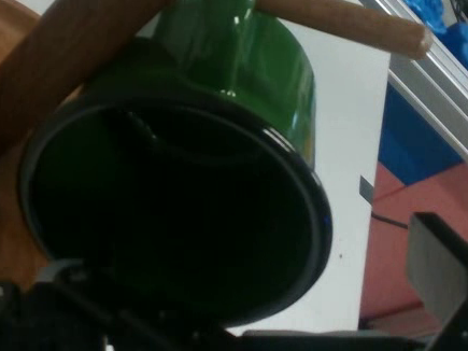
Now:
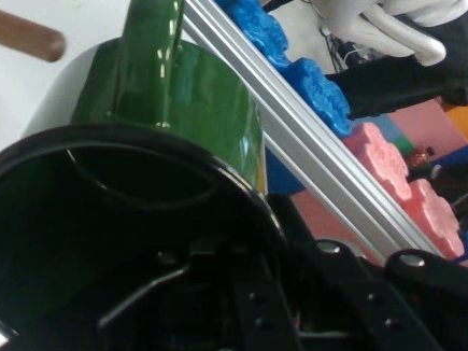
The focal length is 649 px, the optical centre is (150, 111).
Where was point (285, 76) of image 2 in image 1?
[441, 43]
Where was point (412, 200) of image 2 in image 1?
out of view
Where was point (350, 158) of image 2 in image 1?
out of view
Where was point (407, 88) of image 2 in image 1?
out of view
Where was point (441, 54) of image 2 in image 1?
out of view
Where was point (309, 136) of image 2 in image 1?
out of view
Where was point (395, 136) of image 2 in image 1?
out of view
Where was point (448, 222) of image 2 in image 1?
out of view
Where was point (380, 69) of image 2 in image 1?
out of view
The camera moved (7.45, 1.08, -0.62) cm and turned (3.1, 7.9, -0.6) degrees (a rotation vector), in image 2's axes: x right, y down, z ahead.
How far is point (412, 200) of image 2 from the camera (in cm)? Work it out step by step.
In image 1: out of view, so can't triangulate
Estimated depth ≈ 106.8 cm
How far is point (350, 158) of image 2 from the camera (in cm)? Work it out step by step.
In image 1: out of view, so can't triangulate
Estimated depth ≈ 93.8 cm
